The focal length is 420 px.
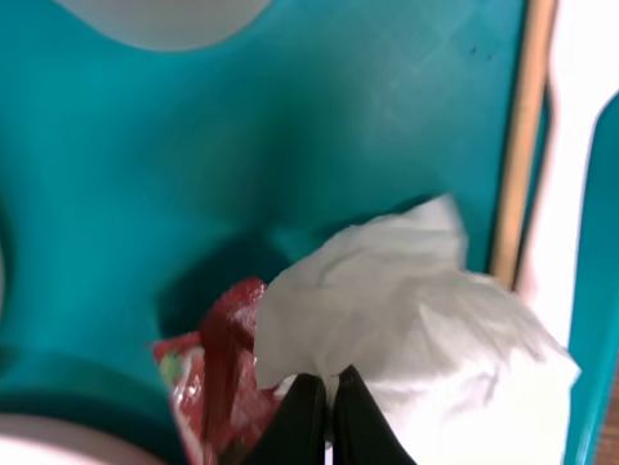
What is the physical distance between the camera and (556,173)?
0.394 ft

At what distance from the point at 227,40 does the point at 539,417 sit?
0.464 ft

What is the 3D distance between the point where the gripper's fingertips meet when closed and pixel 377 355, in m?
0.013

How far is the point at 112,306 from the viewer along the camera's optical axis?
142mm

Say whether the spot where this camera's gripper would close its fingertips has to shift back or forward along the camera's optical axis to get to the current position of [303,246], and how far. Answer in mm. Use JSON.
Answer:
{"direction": "forward", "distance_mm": 39}

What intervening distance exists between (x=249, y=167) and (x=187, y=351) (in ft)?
0.192

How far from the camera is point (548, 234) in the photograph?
0.411ft

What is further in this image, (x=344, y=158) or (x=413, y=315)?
(x=344, y=158)

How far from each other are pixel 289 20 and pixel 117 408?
0.462ft

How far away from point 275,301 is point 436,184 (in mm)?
61

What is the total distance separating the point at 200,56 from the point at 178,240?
0.184ft

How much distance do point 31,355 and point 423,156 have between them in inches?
5.78

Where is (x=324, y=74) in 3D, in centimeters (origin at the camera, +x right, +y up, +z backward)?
(0.4, 4.6, -12.2)

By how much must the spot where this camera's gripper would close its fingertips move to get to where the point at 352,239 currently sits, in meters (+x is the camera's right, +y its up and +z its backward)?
(0.008, 0.032, -0.024)

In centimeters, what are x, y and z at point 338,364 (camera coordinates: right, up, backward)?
(0.7, -3.0, -9.4)

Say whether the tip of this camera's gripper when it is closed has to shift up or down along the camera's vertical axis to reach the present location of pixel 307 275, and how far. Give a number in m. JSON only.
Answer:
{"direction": "up", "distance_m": 0.022}

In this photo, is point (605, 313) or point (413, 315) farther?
point (605, 313)

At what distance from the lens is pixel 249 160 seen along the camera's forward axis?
12.9 cm

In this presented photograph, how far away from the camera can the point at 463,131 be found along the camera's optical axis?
12.4 cm

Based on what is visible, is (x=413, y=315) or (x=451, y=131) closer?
(x=413, y=315)

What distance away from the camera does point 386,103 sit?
12.3 cm

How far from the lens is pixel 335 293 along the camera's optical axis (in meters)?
0.109

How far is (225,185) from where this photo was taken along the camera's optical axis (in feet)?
0.429

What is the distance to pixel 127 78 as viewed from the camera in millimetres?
124

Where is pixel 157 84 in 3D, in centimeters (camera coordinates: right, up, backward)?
(-4.4, 4.3, -12.4)
